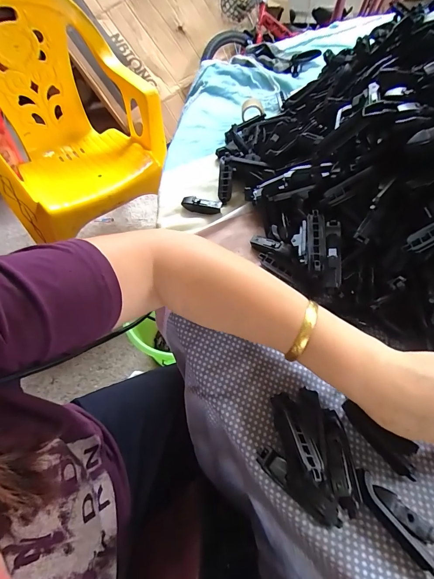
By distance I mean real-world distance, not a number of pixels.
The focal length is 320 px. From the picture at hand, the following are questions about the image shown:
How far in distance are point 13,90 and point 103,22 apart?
3.595 feet

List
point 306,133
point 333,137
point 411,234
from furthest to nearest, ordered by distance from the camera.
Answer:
point 306,133 → point 333,137 → point 411,234

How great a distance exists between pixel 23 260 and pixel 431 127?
35.8cm

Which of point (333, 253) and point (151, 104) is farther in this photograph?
point (151, 104)

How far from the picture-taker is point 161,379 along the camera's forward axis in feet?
1.894

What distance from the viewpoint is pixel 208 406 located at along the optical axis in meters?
0.306

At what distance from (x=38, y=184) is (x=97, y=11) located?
1.446 m

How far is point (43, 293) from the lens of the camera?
0.750ft

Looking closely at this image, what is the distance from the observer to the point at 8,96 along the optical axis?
1159 millimetres

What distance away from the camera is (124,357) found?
117.6 cm

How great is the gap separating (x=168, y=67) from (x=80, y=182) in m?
1.141

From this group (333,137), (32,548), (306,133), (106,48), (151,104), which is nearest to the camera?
(32,548)

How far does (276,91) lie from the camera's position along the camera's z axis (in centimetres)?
57.4

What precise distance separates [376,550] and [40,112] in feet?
5.052

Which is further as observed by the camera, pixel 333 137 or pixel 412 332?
pixel 333 137

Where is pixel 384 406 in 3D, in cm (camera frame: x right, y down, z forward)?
(12.3, 8.5, 23.6)

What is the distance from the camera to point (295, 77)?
0.606m

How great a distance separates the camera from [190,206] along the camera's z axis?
0.423m

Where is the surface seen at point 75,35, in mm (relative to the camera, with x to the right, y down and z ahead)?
(-718, -1293, 1643)

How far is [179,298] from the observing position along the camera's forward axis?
29.0 centimetres

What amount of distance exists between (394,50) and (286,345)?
377 millimetres

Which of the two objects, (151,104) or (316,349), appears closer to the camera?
(316,349)

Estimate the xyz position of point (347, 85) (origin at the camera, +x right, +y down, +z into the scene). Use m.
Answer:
(0.164, -0.257, 0.407)
